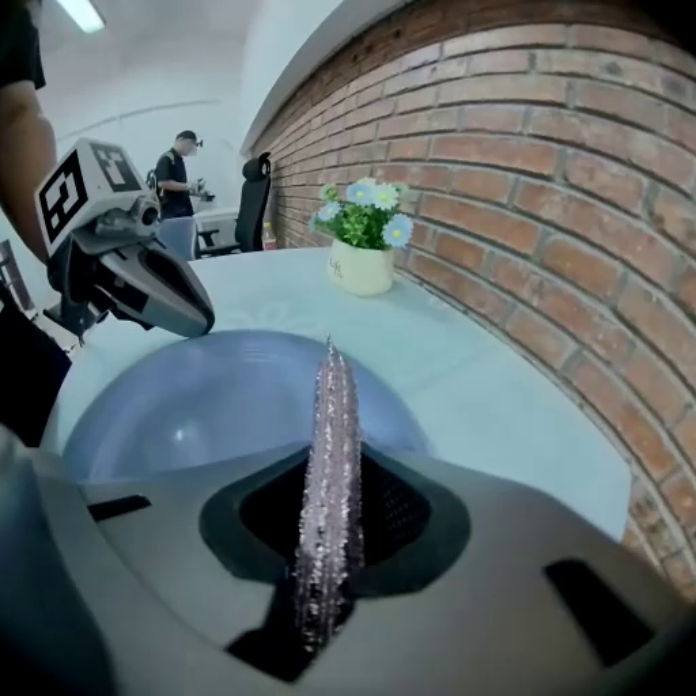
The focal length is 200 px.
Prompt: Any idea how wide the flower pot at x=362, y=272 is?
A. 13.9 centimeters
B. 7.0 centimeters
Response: B.

